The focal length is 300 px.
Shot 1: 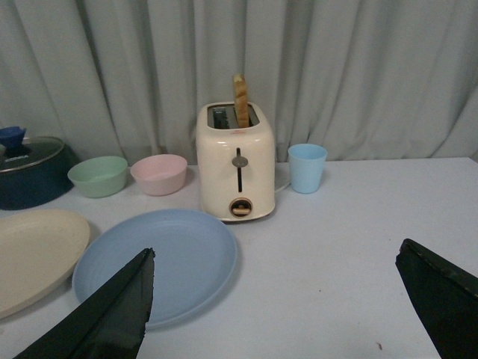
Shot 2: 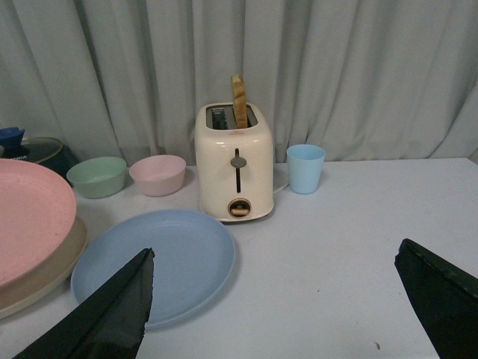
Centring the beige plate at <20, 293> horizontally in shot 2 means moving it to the right.
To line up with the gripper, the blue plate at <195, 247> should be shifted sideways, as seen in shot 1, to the right.
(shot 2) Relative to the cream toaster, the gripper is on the right.
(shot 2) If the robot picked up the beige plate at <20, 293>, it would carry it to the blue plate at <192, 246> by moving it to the right in the frame.
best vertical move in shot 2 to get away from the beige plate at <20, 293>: up
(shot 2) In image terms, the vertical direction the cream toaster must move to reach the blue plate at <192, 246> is down.
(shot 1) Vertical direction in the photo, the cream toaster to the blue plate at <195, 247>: down.
